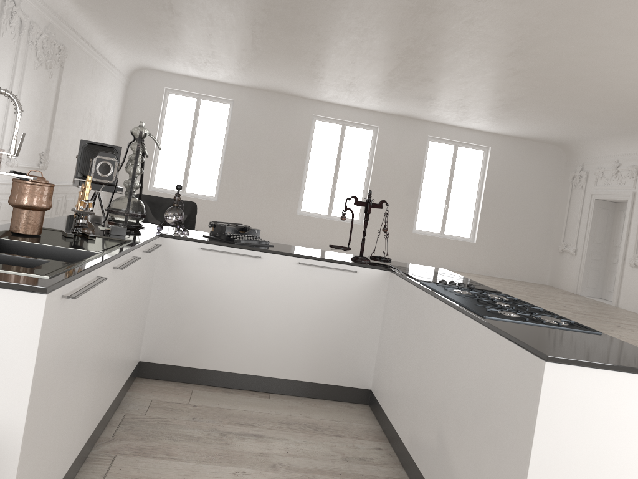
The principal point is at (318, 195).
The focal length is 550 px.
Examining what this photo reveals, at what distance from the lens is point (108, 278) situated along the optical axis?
2169 mm

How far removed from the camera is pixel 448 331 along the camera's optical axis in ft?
7.99

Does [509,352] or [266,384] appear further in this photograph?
[266,384]

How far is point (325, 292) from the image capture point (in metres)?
3.48

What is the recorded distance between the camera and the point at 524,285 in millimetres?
13843

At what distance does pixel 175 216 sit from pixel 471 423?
2.11 meters

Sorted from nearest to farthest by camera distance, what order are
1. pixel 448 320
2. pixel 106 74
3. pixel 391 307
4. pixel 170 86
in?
pixel 448 320 → pixel 391 307 → pixel 106 74 → pixel 170 86

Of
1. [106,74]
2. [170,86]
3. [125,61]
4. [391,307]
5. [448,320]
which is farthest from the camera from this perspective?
[170,86]

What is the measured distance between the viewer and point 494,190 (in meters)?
14.9

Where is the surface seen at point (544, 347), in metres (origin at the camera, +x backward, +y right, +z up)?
(-1.79, 0.73, -0.49)

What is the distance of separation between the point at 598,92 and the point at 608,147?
4646mm

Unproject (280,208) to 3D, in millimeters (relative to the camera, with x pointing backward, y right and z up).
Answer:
(-14211, -1005, -325)

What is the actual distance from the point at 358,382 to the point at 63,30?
8.01 m

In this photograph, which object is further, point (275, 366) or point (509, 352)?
point (275, 366)

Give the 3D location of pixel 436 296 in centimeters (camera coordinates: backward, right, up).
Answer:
(-265, 57, -49)

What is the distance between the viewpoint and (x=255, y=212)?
1413 centimetres

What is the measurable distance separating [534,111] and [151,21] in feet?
25.4

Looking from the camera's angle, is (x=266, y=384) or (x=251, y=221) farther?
(x=251, y=221)

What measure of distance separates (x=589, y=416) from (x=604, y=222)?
44.5 ft

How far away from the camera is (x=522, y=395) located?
1.77 meters

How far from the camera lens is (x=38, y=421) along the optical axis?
160cm

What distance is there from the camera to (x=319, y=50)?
9.52 meters

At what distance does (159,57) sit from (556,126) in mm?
9132
